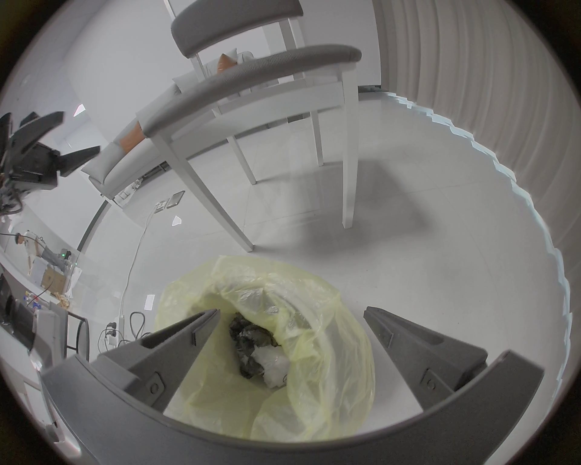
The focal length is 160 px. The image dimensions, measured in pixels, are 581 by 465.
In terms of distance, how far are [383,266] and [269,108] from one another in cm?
43.8

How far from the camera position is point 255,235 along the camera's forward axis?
55.1 centimetres

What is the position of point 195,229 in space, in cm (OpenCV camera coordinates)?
(-44.7, -1.9, 66.6)

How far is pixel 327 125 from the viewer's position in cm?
94.8

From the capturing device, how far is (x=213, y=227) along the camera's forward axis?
63.6 cm

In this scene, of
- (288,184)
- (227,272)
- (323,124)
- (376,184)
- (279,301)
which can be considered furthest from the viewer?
(323,124)

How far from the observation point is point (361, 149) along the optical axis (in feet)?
2.318

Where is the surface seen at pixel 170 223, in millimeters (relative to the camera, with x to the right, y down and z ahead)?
(-684, -52, 757)

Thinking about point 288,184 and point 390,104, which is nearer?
point 288,184

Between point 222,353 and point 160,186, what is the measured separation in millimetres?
1541

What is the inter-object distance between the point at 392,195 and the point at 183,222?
96.4 centimetres

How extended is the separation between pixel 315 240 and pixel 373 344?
0.329 meters

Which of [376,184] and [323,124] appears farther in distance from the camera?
[323,124]

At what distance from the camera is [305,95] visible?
19.0cm

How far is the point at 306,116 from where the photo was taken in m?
1.164

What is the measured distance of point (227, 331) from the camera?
9.93 inches

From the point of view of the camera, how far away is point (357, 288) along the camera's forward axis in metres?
0.371

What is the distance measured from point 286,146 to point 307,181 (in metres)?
0.395

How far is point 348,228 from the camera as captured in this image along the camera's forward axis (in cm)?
47.2

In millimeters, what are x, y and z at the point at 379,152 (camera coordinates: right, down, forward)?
(437, -397, 659)

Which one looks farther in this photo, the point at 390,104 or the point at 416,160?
the point at 390,104

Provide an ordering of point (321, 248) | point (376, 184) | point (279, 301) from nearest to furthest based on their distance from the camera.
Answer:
point (279, 301) < point (321, 248) < point (376, 184)

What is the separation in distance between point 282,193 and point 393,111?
128.8 cm
